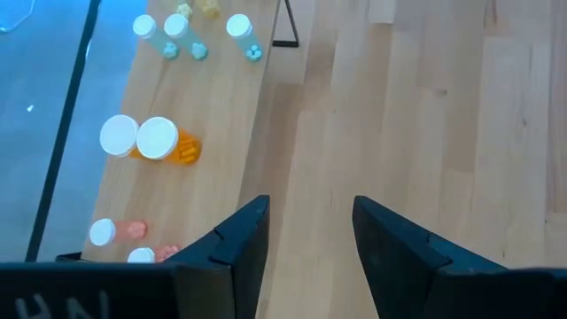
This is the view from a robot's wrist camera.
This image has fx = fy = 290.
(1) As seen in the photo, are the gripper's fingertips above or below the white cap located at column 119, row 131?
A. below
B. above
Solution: A
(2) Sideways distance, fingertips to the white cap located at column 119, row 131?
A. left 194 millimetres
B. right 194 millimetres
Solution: A
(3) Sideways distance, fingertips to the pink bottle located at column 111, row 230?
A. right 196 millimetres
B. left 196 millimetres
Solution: B
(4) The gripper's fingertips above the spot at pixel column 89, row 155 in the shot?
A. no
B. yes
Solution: A
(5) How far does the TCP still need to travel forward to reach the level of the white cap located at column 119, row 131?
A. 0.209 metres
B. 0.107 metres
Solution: A
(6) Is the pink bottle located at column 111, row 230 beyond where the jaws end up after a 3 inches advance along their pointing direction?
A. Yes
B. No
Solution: A
